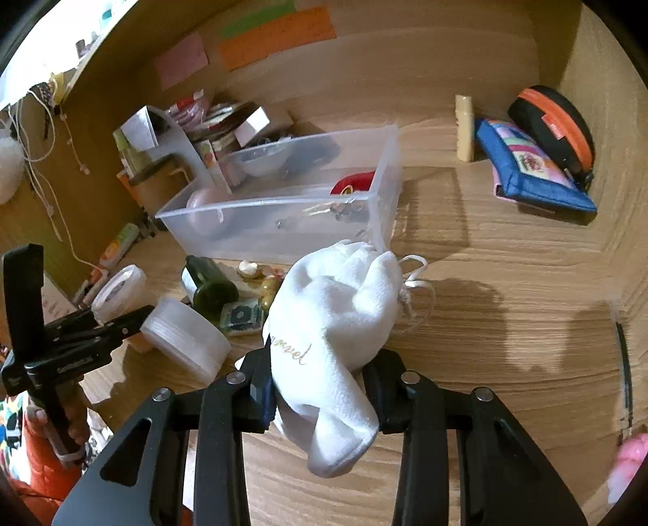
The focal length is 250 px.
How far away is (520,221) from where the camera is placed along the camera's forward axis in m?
0.20

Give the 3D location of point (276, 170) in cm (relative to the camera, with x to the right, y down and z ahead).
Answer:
(-6.4, -14.5, 34.4)

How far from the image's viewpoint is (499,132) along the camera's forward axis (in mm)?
214

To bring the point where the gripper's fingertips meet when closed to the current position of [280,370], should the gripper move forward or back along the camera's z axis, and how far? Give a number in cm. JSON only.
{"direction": "back", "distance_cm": 5.1}

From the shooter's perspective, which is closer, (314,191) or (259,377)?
(259,377)

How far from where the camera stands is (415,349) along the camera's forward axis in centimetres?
15.0

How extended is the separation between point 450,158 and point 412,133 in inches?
2.88

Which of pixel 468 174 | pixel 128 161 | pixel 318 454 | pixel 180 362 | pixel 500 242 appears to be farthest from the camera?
pixel 128 161

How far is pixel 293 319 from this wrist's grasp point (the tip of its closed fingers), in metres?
0.05

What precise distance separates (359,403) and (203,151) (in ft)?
1.40

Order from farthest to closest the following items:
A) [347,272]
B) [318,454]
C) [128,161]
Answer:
[128,161] → [347,272] → [318,454]

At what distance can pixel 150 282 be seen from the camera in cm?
28.8

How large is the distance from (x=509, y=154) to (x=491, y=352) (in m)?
0.20

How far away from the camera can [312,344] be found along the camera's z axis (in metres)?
0.08

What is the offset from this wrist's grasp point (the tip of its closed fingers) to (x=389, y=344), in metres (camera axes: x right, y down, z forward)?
(0.045, 0.014, 0.029)

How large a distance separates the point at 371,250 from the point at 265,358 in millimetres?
66

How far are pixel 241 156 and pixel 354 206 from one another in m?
0.27

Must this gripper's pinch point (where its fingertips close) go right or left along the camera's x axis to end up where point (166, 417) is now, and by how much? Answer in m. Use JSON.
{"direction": "left", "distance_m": 0.046}

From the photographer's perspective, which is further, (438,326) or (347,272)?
(438,326)

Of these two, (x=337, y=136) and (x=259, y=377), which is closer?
(x=259, y=377)

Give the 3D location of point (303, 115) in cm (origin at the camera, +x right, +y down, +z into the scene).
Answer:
(-2.8, -26.4, 37.4)

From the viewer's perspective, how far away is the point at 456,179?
0.28m

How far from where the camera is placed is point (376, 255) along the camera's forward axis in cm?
10.8

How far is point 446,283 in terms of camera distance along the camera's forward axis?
17.8 cm

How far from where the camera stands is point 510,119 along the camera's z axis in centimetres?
25.1

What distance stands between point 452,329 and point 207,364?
168 millimetres

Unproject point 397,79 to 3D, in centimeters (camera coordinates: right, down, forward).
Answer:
(11.6, -28.5, 28.5)
